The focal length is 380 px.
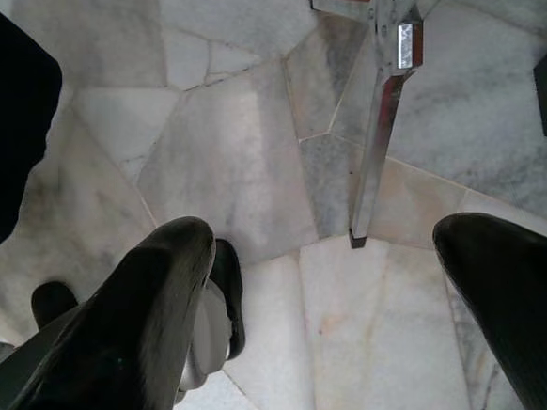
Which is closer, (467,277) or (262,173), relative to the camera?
(467,277)

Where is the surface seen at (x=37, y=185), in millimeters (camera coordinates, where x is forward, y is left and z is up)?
(671, 422, 34)

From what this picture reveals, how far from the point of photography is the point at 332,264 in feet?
2.16

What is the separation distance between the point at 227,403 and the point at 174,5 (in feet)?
2.30

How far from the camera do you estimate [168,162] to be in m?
0.67

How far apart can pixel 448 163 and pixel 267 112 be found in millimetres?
326

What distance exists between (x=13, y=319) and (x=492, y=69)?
0.95 meters

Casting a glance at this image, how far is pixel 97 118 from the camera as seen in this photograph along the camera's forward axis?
66.8 cm

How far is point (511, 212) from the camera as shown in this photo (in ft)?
2.20

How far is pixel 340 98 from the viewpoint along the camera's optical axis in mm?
652

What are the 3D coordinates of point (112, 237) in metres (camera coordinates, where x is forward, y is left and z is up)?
(0.674, 0.287, -0.058)

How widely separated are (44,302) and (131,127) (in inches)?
13.15

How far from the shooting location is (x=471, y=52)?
635 millimetres

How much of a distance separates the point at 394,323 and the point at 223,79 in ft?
1.68

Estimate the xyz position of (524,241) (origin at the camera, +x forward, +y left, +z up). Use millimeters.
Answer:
(77, -51, -7)

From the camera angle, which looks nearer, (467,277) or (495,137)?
(467,277)

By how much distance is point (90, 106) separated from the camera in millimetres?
669

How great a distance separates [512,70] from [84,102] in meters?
0.76

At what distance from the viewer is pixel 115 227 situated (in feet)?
2.21

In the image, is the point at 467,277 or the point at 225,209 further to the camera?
the point at 225,209

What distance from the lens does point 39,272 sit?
0.68m
